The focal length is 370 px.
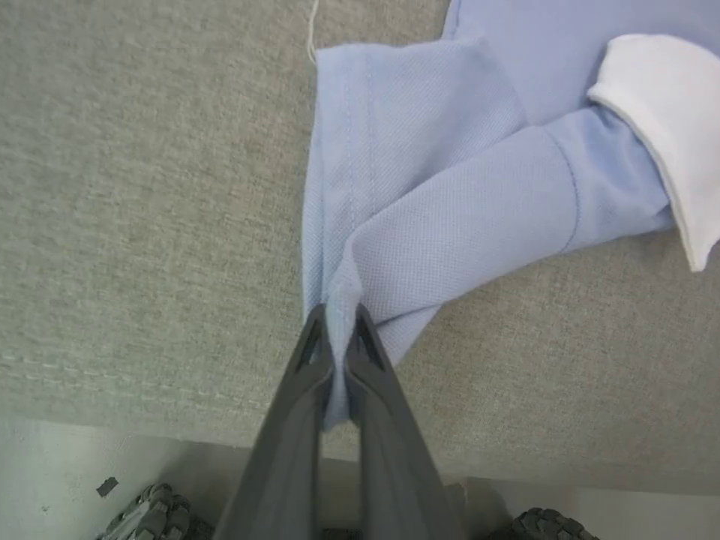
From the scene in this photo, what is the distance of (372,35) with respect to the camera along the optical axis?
5.34 inches

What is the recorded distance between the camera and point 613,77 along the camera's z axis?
15.0 cm

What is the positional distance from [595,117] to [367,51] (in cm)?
9.9

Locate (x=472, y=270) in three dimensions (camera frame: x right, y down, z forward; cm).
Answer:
(3.8, 0.0, 12.6)

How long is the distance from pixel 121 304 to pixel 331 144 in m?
0.087

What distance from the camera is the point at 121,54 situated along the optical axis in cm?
11.0

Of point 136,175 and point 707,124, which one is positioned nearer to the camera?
point 136,175

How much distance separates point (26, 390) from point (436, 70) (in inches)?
7.01

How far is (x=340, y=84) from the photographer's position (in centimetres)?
12.1

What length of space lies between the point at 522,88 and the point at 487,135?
0.031m

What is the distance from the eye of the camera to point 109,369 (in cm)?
12.3

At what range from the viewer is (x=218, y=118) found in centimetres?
12.1

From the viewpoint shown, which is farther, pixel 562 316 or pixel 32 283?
pixel 562 316

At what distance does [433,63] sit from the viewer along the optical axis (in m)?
0.128

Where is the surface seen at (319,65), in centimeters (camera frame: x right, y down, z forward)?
(-1.4, -7.0, 12.5)

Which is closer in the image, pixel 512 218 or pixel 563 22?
pixel 512 218

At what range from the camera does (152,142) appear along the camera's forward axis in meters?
0.115

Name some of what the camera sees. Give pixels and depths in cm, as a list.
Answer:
- white collar (685, 136): 14.0 cm
